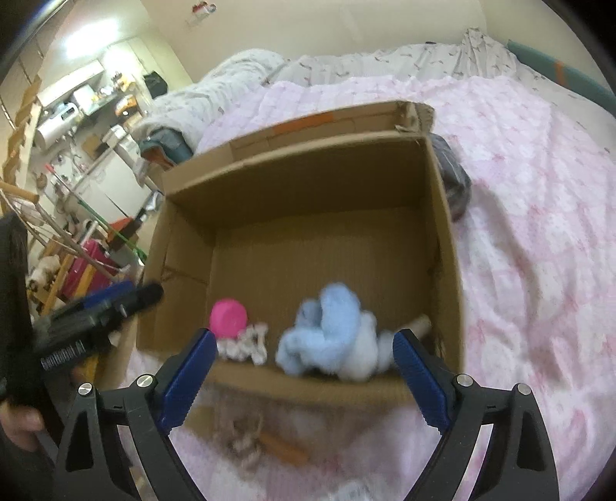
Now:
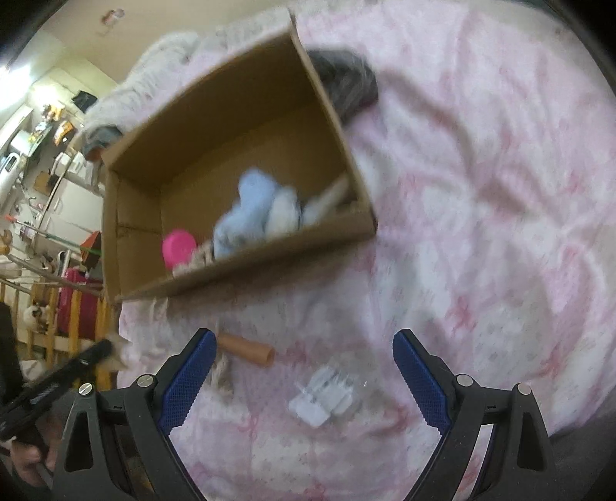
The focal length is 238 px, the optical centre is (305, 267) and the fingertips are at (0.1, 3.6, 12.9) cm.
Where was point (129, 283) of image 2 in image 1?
[164, 337]
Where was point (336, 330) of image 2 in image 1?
[375, 456]
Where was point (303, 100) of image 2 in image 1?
[403, 203]
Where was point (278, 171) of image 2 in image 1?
[360, 280]
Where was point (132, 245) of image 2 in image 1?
[175, 292]
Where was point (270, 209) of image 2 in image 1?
[354, 343]
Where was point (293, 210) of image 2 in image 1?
[375, 350]
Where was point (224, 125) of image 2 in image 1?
[311, 200]
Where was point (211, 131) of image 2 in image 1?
[295, 202]
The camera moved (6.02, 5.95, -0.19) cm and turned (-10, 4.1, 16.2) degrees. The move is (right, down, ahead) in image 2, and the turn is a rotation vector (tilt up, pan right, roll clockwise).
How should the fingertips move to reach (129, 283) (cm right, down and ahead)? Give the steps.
Match in image 1: (164, 337)
Lens distortion: too large to triangulate
Depth by eye ≈ 23.2 cm
Right of the camera ≈ -21.7 cm
Down from the camera ≈ 2.0 cm
From the fingertips = (right, down, depth) − fingertips = (-21.7, 2.0, 23.2) − (0.1, 3.6, 12.9) = (-21.8, -1.6, 10.3) cm
Would closing now pinch that exact spot? no
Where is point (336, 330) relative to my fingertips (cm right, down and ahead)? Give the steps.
Match in image 1: (375, 456)
Lens distortion: too large to triangulate
Depth by eye ≈ 17.0 cm
Right of the camera = (x − centre x) × depth ÷ focal length = (336 − 305) × 17.0 ÷ 238 = 2.2 cm
Down from the camera = (y − centre y) × depth ÷ focal length = (330 − 267) × 17.0 ÷ 238 = 4.5 cm
From the fingertips = (right, down, depth) − fingertips = (2.2, 4.5, 17.0) − (0.1, 3.6, 12.9) = (2.1, 0.9, 4.1) cm
Would closing now pinch that exact spot? no
